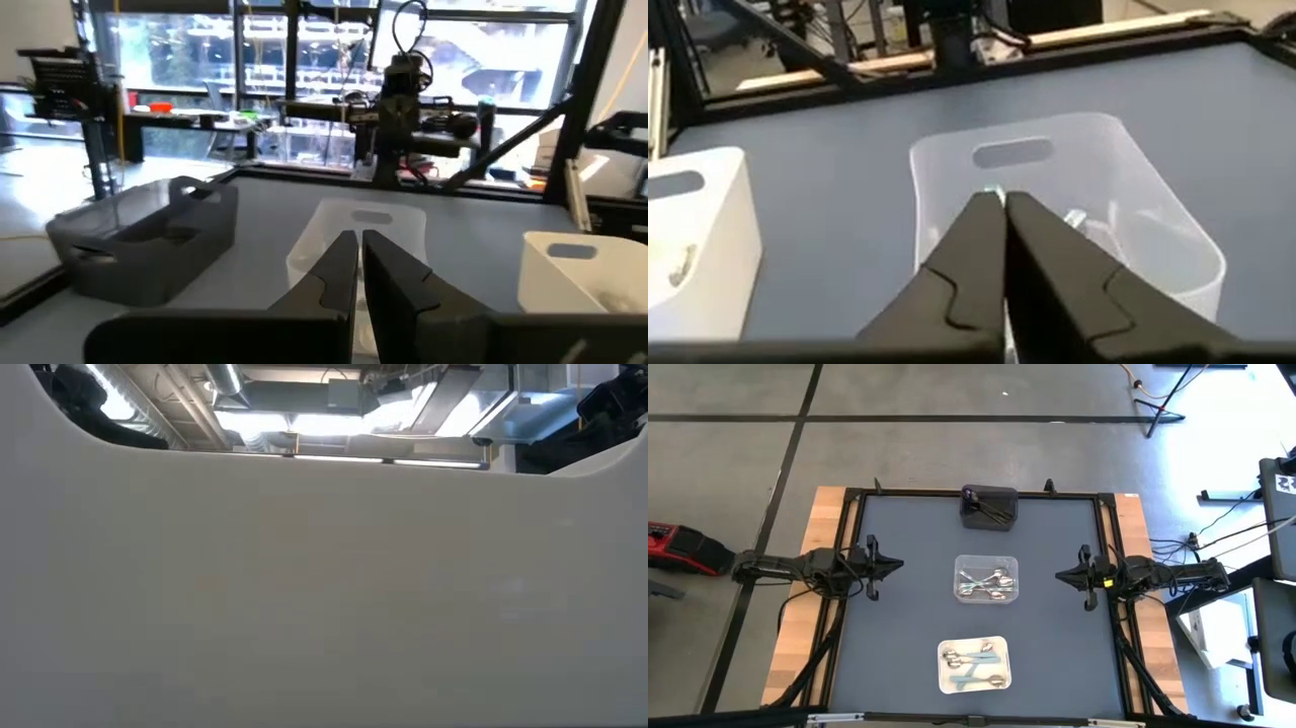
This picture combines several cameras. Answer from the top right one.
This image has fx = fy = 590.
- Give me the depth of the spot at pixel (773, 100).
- 29.6 inches.
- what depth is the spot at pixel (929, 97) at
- Around 28.8 inches.
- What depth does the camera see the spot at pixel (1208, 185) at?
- Approximately 18.2 inches.
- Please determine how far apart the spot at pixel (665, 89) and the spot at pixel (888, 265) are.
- About 16.7 inches, straight-line.
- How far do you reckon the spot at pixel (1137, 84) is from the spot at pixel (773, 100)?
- It comes to 17.8 inches.
